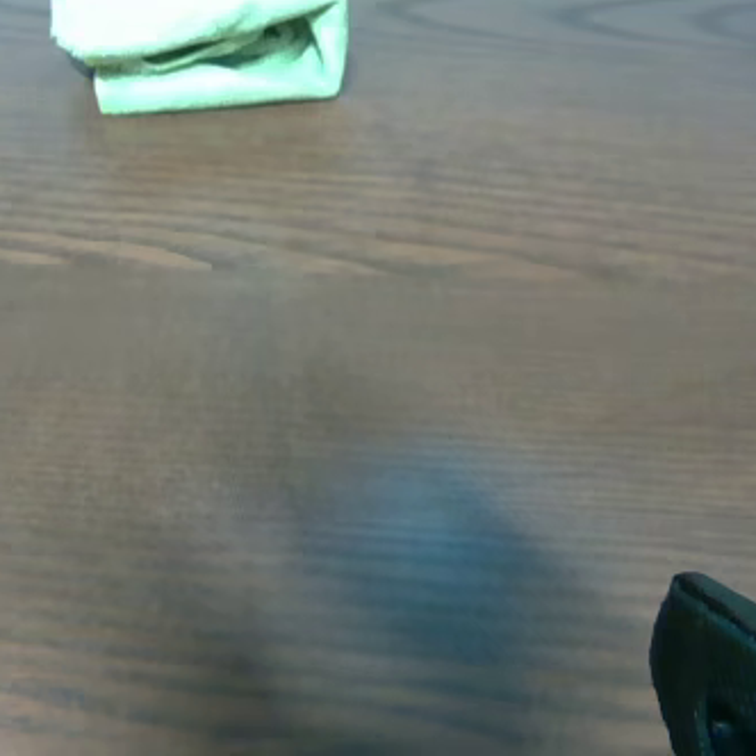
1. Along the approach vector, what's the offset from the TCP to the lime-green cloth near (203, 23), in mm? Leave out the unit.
321
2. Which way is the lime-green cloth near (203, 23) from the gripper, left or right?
left
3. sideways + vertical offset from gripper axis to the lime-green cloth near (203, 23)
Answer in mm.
left: 51, up: 56
